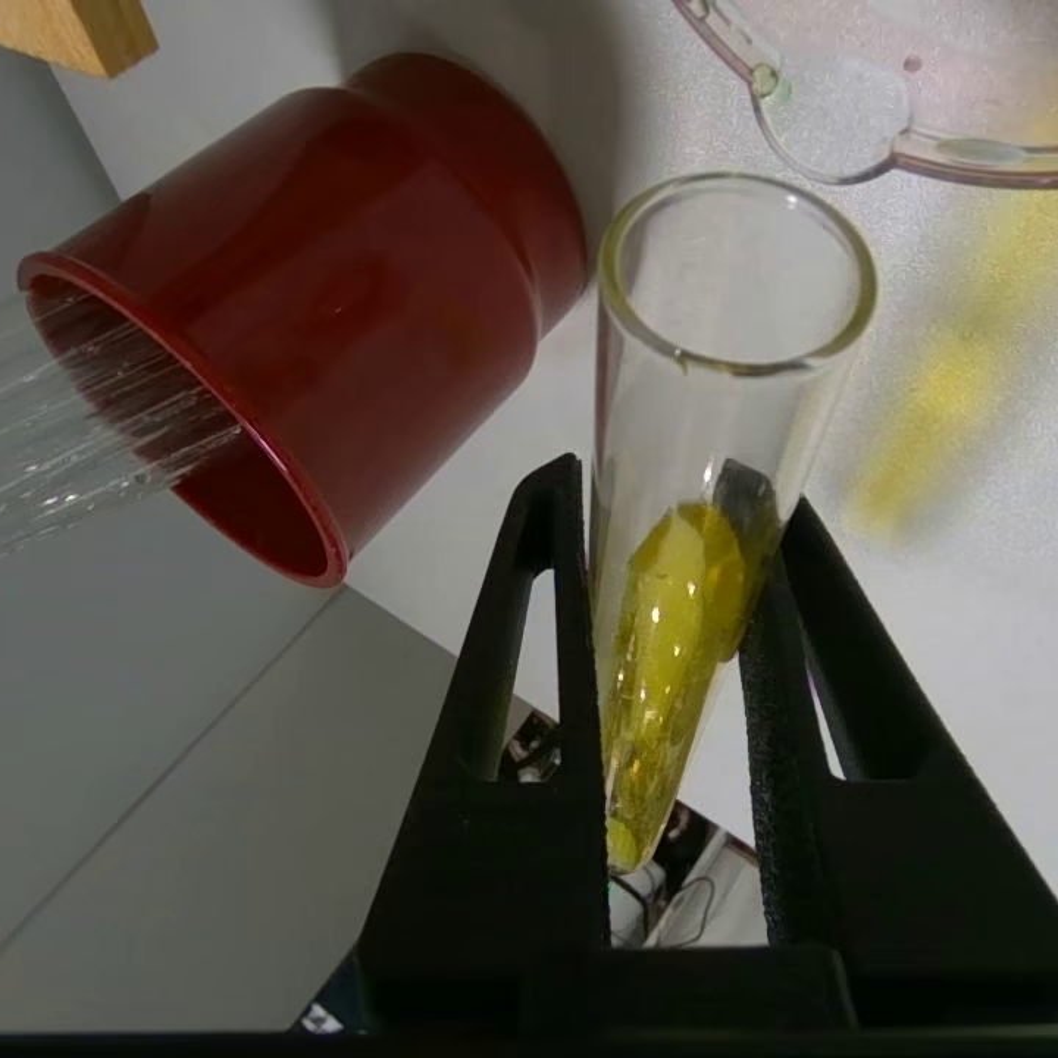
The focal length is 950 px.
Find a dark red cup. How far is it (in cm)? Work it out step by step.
Pixel: (343, 262)
Endpoints: (218, 143), (463, 439)
Span in the image = √((463 − 218)² + (439 − 143)²) = 384 px
Real span ≈ 7.2 cm
Distance = focal length × real span ÷ span in the image = 950 × 7.2 ÷ 384 = 17.8 cm
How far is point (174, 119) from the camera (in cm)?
29.0
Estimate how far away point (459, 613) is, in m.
0.46
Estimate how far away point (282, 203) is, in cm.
16.6
